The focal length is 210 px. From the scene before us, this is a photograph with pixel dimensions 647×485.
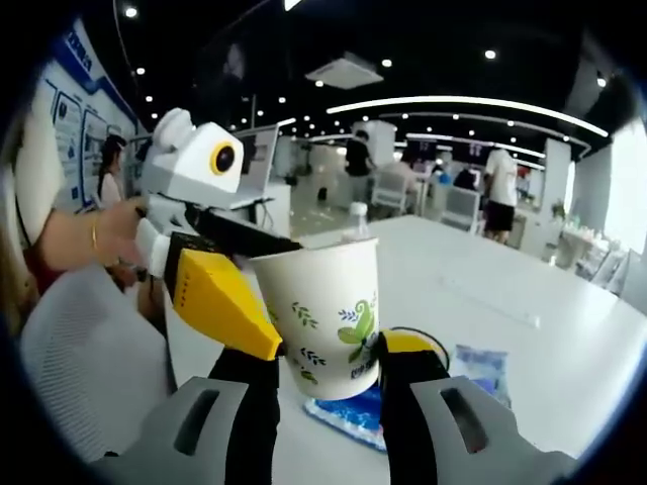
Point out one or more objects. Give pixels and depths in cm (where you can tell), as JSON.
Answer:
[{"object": "blue packet", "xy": [349, 414], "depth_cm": 18.0}, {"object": "white paper cup", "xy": [324, 313], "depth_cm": 7.7}, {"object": "white mesh chair", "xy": [81, 354]}]

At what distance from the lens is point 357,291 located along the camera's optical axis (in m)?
0.080

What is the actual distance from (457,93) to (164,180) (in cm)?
443.6

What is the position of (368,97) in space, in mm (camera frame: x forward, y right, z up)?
(3809, 876, 3035)

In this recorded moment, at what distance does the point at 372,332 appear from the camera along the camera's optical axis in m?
0.088

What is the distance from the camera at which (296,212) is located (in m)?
4.021

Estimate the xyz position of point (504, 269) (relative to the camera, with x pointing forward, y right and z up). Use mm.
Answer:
(533, 595, -101)

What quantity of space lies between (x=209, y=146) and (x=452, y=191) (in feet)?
8.011

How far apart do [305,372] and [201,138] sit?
6.10 inches

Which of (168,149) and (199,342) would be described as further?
(199,342)

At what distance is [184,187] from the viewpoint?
0.119 m

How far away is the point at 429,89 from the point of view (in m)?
2.896

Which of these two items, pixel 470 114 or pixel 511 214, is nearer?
pixel 511 214

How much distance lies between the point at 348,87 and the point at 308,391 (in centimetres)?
402.8

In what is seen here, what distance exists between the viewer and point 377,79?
2588 millimetres

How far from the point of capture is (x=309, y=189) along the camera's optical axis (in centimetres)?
466.6

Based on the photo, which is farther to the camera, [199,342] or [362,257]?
[199,342]

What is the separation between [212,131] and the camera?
0.123 metres
